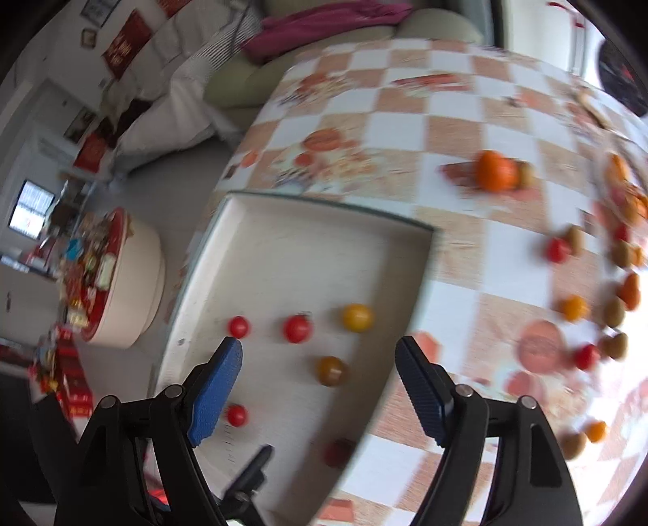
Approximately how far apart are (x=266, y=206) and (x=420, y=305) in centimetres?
16.8

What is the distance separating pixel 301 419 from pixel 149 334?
1295mm

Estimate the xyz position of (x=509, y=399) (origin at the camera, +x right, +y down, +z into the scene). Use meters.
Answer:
(0.141, 0.091, 0.126)

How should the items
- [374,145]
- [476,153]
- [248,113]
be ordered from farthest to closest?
[248,113]
[374,145]
[476,153]

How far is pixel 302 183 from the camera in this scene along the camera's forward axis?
249 millimetres

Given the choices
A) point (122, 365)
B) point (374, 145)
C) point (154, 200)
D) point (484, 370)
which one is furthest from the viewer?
point (154, 200)

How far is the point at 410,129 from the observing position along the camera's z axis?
0.722ft

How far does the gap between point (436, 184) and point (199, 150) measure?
1.74m

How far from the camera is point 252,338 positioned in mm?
213

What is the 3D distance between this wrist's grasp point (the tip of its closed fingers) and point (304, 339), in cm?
5.9

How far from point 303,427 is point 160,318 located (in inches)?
47.87

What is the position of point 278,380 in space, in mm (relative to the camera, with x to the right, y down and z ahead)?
(-33, 87, 192)

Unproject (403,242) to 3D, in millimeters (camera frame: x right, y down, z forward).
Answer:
(68, -27, 189)

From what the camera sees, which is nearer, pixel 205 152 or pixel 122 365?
pixel 122 365

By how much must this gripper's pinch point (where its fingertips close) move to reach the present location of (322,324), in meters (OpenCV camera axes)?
(0.002, 0.002, 0.065)

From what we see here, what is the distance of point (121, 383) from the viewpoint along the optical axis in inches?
43.59

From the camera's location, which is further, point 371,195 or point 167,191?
point 167,191

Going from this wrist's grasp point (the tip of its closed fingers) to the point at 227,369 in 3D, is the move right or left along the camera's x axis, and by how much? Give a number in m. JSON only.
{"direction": "left", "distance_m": 0.038}

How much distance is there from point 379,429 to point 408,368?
10.3cm

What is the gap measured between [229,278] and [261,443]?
0.16 meters

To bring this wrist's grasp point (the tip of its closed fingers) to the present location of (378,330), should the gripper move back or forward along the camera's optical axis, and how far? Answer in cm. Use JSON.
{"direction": "forward", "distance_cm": 4.8}

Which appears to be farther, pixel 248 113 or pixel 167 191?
pixel 167 191

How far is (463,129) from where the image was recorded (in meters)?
0.20

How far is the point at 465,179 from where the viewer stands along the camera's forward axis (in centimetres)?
18.5

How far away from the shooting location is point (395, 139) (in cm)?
22.3

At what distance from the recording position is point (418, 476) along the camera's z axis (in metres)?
0.13

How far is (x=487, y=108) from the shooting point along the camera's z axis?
0.19 meters
